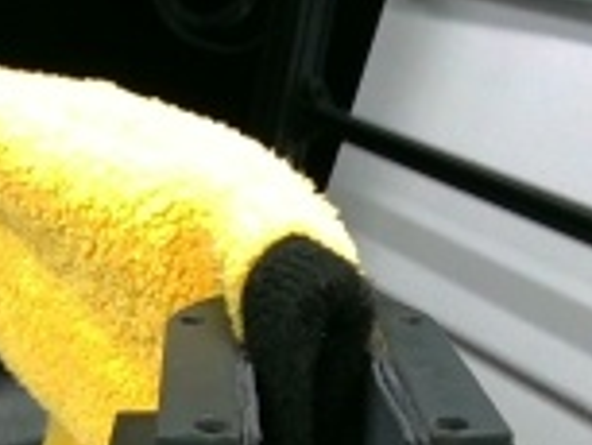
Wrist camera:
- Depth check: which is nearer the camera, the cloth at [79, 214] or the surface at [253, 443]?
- I'd say the surface at [253, 443].
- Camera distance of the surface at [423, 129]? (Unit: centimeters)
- 159 cm from the camera.
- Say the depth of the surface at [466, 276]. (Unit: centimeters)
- 157 cm.
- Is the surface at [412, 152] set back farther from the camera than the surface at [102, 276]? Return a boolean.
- true
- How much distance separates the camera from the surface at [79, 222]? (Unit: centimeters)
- Approximately 14 cm.
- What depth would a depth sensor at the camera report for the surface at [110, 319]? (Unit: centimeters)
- About 14 cm.
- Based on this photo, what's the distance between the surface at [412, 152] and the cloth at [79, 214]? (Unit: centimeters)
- Best guess: 115 cm.
